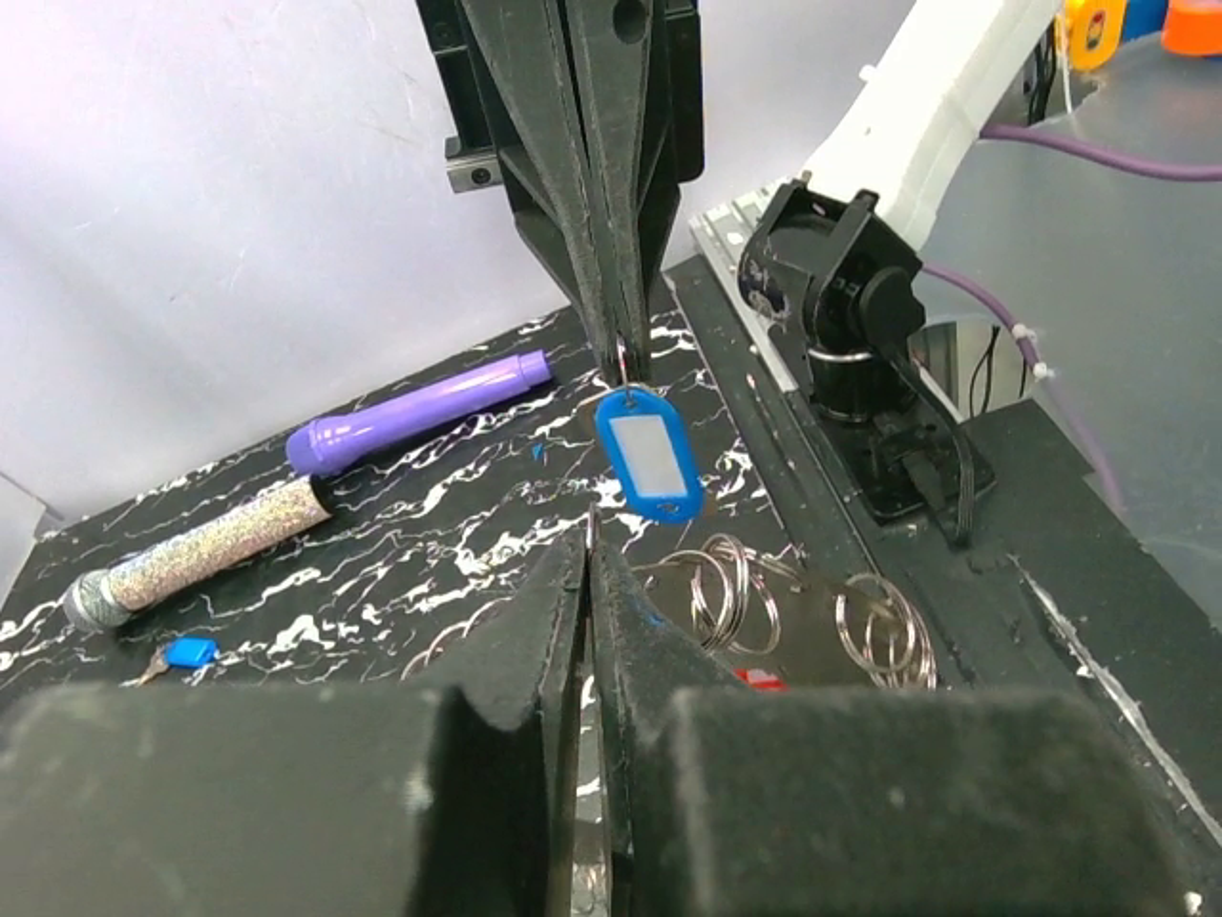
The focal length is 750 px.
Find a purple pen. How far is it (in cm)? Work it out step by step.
Position in the image: (329, 444)
Opposite edges: (288, 458), (551, 373)
Size in the image = √((551 − 288)² + (458 − 373)²) = 276 px
Real size ≈ 23.3 cm
Distance = focal length × real size ÷ size in the image = 750 × 23.3 ÷ 276 = 63.3 cm
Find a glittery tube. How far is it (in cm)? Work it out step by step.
Position in the image: (281, 511)
Opposite edges: (110, 597), (315, 494)
Size in the image = √((315 − 110)² + (597 − 494)²) = 229 px
Real size ≈ 18.8 cm
Distance = focal length × real size ÷ size in the image = 750 × 18.8 ÷ 229 = 61.6 cm
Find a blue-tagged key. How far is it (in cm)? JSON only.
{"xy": [188, 650], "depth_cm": 56.6}
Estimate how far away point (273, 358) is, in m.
0.708
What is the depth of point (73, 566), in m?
0.715
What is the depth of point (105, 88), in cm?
52.8
